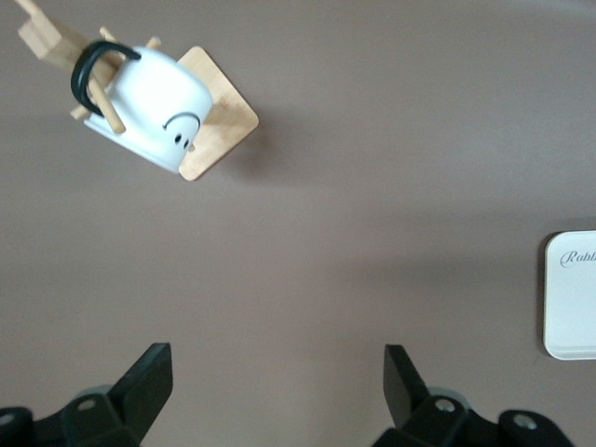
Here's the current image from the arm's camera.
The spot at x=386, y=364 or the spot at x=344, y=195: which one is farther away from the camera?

the spot at x=344, y=195

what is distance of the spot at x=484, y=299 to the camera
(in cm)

around 61.2 cm

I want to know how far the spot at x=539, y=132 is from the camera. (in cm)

around 57.4 cm

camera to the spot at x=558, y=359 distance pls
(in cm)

around 61.8 cm

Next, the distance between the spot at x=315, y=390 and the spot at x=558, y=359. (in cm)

around 42.5 cm

